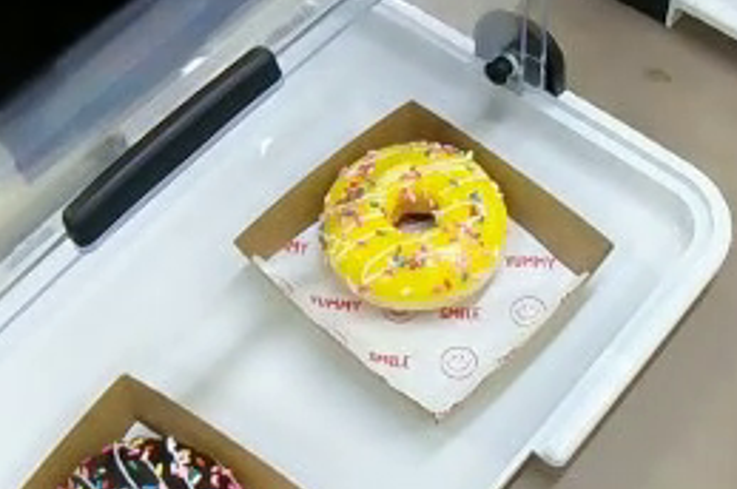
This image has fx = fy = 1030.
the yellow donut grasp width:
9.0 cm
the yellow donut camera depth:
49.1 cm
